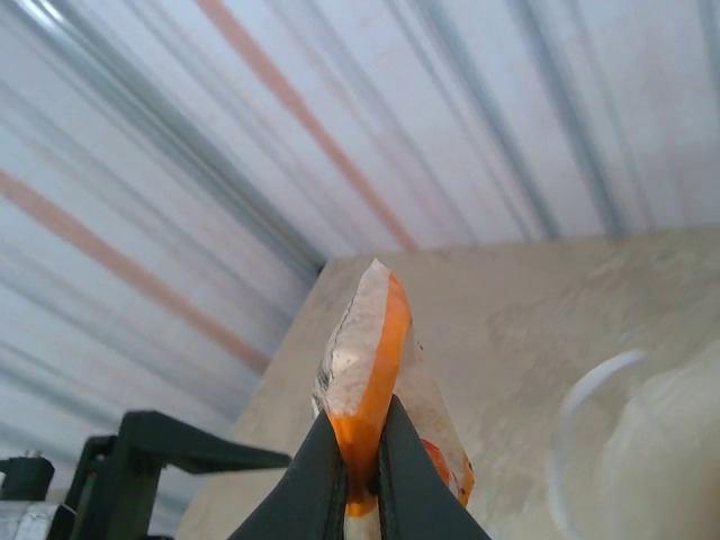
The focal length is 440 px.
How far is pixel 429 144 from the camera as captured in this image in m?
0.609

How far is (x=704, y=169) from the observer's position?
1.531ft

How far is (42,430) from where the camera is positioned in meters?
0.689

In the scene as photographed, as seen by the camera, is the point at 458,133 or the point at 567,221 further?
the point at 567,221

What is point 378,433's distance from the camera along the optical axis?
0.255 ft

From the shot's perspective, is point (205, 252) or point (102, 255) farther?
point (205, 252)

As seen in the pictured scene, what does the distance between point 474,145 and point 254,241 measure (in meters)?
0.542

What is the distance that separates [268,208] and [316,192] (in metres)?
0.159

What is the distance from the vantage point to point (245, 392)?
929mm

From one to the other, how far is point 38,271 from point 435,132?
2.110ft

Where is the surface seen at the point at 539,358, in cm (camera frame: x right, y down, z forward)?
(22.4, 11.2, 54.2)

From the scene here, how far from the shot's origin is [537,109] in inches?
19.55

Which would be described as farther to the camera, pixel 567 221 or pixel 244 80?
pixel 244 80

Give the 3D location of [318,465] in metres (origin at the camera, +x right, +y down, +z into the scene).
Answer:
(-0.006, 0.030, 0.066)

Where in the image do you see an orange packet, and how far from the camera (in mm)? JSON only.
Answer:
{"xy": [366, 360], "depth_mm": 86}

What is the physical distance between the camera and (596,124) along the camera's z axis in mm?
479

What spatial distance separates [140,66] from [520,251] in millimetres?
698

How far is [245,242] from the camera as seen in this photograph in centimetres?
94.1
